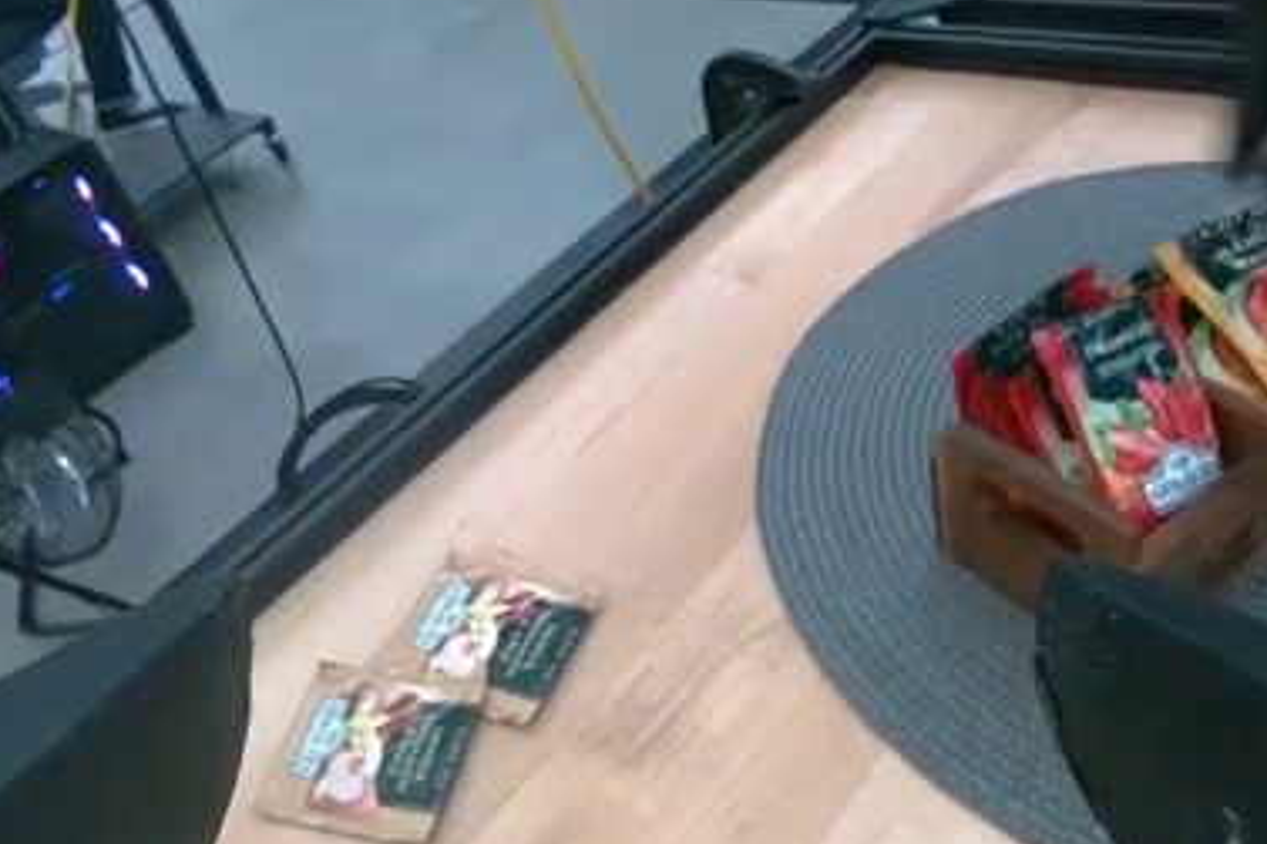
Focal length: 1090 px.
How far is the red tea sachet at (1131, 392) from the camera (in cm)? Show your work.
True size ≈ 6.5 cm
Endpoints: (1100, 307), (1174, 509)
Apparent size = √((1174 - 1100)² + (509 - 307)²) = 215 px
Distance = focal length × true size / apparent size = 1090 × 6.5 / 215 = 33.0 cm
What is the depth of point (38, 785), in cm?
6.8
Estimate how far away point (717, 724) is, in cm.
37.0
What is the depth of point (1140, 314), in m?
0.34
